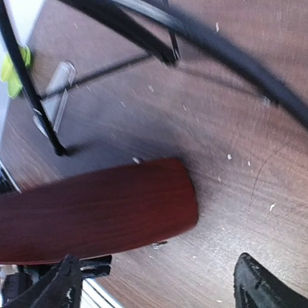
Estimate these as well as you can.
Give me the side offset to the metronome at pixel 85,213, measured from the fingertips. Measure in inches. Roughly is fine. Roughly 2 inches to the left for the metronome at pixel 85,213.
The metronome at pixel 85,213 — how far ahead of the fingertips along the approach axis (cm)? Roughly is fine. 6 centimeters in the pointing direction.
